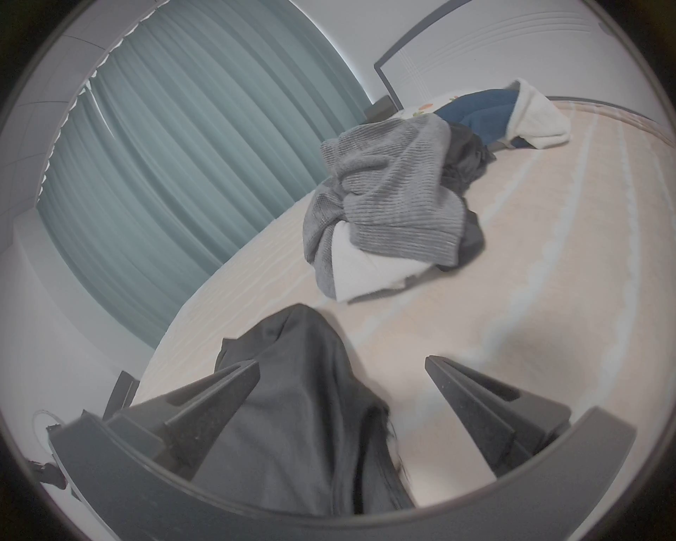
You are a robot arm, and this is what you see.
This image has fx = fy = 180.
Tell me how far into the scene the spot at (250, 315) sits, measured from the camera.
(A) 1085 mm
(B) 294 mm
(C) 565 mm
(B) 294 mm
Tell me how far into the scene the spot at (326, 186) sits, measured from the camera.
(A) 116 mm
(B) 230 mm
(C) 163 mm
(B) 230 mm
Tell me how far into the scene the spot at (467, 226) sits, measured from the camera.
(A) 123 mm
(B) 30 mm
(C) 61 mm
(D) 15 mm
(A) 123 mm
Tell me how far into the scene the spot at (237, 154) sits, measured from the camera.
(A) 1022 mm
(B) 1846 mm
(A) 1022 mm
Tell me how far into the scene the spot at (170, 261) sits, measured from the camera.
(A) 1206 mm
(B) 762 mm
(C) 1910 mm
(A) 1206 mm
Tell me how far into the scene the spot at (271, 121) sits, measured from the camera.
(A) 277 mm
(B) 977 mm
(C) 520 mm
(B) 977 mm
